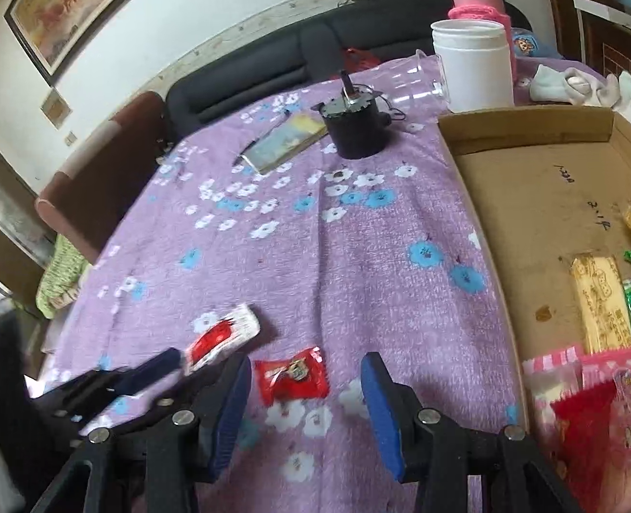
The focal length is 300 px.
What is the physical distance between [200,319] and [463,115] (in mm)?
277

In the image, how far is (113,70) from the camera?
4.266 feet

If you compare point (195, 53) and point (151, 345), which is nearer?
point (151, 345)

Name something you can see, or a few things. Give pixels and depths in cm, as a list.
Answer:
- notebook (285, 143): 36.5 cm
- white jar (475, 63): 21.4 cm
- black round container (354, 129): 26.9 cm
- cardboard tray (525, 164): 19.1 cm
- small red candy wrapper (291, 374): 16.0 cm

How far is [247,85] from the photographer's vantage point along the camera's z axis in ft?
4.010

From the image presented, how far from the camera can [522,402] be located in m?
0.088

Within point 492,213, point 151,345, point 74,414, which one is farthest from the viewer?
point 151,345

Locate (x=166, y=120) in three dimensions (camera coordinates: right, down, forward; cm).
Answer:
(-84.0, -80.1, 141.6)

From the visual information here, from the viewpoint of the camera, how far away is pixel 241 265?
25.1 centimetres

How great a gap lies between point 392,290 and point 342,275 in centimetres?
3.7

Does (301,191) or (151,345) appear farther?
(301,191)

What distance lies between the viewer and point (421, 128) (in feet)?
0.925

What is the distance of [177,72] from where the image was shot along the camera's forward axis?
137.6cm

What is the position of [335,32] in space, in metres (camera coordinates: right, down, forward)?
(0.093, -0.969, 1.005)

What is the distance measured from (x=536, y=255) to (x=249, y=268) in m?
0.218

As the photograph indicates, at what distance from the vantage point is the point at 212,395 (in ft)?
0.283

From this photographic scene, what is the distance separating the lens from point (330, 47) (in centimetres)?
103.7

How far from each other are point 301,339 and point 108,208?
4.580 ft
